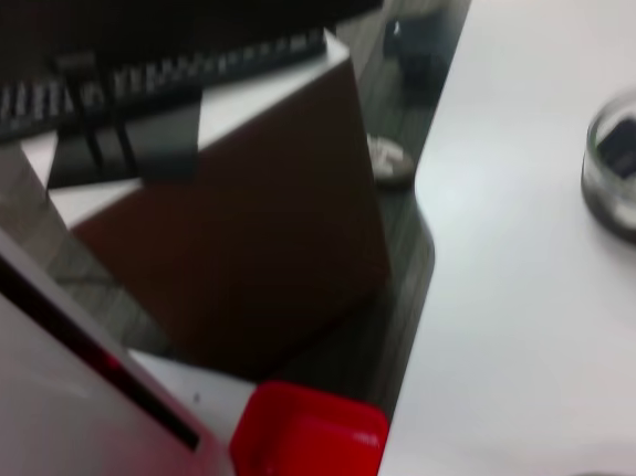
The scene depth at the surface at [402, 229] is 1.366 meters.
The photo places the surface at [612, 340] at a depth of 0.304 meters.
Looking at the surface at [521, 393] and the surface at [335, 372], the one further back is the surface at [335, 372].
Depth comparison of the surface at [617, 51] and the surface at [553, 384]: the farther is the surface at [617, 51].
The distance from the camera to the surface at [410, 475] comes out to 0.288 meters.
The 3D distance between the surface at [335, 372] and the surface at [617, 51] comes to 0.903 meters.
